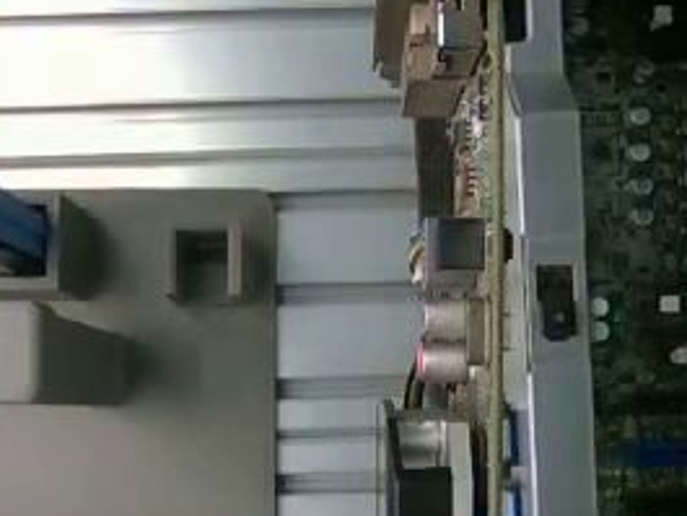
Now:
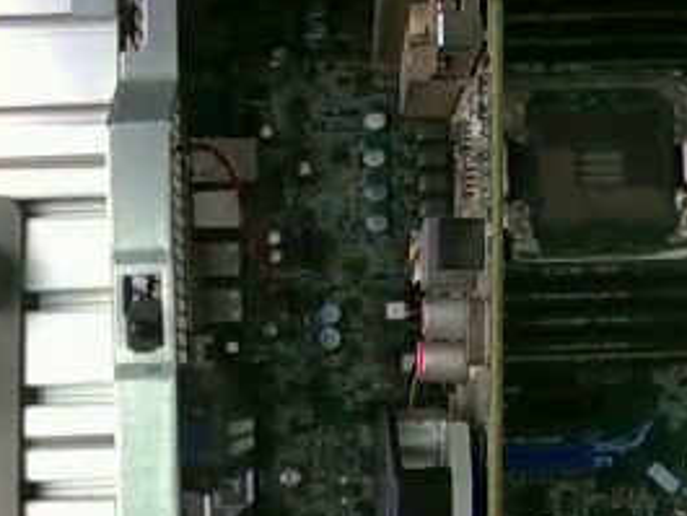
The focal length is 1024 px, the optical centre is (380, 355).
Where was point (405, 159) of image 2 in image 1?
[665, 154]
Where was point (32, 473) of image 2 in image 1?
[285, 466]
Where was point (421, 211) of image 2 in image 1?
[683, 205]
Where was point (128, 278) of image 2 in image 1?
[541, 268]
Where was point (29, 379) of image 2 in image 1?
[282, 373]
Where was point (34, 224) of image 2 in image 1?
[284, 217]
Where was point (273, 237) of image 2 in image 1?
hidden
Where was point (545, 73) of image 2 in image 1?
out of view
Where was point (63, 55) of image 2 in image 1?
[313, 49]
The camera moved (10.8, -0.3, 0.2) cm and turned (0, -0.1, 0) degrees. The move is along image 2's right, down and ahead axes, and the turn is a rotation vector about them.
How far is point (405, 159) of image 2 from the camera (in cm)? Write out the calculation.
In image 1: (665, 154)
Lens distortion: small
Without the rotation = (665, 154) rotated by (0, 0.1, 0) degrees = (667, 154)
Parallax in x = 667 - 405 = 262 px
Pixels from centre = 667 - 380 = 287 px
Depth = (focal length * move right - pixels from centre * move ahead) / parallax = (1024 * 10.8 - 287 * 0.2) / 262 = (11059.2 - 57.4) / 262 = 11001.8 / 262 = 42.0 cm
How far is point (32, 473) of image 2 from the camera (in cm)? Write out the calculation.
In image 1: (285, 466)
Lens distortion: small
Without the rotation = (285, 466) rotated by (0, 0.1, 0) degrees = (287, 466)
Parallax in x = 287 - 32 = 255 px
Pixels from centre = 287 - 380 = -93 px
Depth = (focal length * move right - pixels from centre * move ahead) / parallax = (1024 * 10.8 - (-93) * 0.2) / 255 = (11059.2 - (-18.6)) / 255 = 11077.8 / 255 = 43.4 cm
